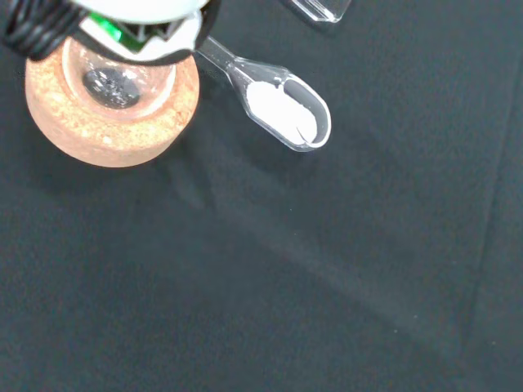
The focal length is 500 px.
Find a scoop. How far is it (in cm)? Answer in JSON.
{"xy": [282, 118], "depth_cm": 29.4}
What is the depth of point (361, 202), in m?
0.320
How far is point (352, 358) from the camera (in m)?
0.289
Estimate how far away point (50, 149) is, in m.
0.241
